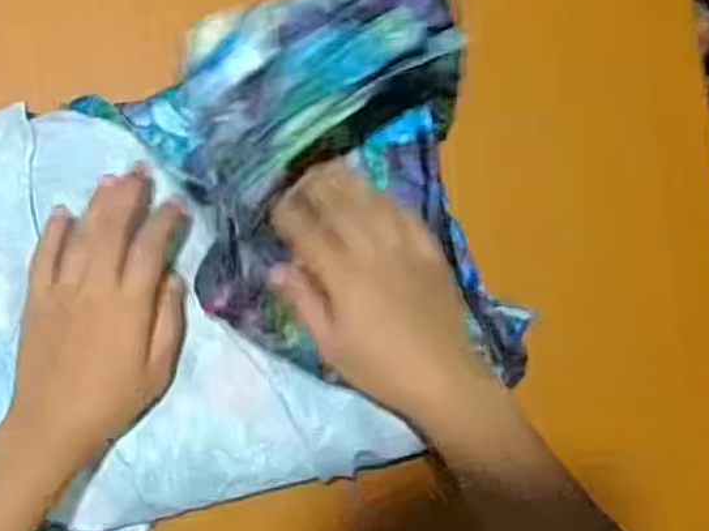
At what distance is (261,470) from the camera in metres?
0.489

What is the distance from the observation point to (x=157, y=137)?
0.504 metres

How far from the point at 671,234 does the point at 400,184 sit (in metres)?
0.197

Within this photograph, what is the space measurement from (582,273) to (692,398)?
10.5cm

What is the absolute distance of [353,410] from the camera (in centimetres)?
49.0

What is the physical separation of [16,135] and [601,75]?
37.9cm

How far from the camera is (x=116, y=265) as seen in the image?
0.435 metres

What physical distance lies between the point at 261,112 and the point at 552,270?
28.9cm

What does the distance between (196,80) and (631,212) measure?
0.321 m

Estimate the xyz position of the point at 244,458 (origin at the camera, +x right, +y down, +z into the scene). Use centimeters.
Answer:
(-6.5, 10.9, 48.6)

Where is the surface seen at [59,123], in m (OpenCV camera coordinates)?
(-0.175, -0.084, 0.491)

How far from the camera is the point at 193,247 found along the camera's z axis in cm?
49.5

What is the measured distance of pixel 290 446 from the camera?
0.489 metres

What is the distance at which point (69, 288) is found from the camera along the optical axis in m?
0.433

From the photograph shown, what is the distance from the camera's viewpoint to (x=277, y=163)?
0.447 meters

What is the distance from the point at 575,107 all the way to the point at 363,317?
0.249 meters

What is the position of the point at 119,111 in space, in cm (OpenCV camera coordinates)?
(-14.2, -9.1, 50.4)

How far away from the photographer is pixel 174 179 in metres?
0.500
